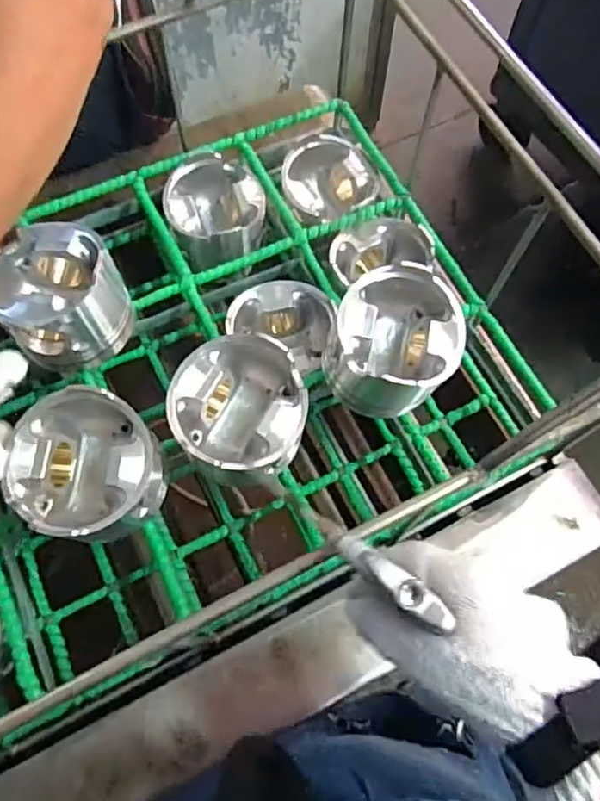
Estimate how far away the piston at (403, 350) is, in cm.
55.6
